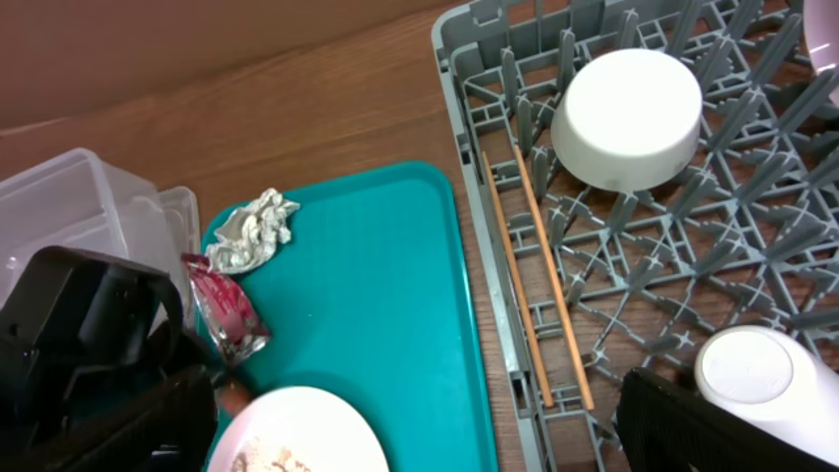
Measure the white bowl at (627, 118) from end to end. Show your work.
Actual size ≈ 11.3 cm
Edge pixels: (614, 190), (638, 49)
Size in pixels = √((638 − 614)² + (190 − 49)²) = 143 px
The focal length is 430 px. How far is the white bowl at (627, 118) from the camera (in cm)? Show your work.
Distance = focal length × actual size / size in pixels = 430 × 11.3 / 143 = 34.0 cm
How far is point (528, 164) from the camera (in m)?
0.43
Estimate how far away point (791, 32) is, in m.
0.34
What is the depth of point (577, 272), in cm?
38.2
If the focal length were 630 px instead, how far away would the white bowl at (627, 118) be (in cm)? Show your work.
Distance = focal length × actual size / size in pixels = 630 × 11.3 / 143 = 49.8 cm
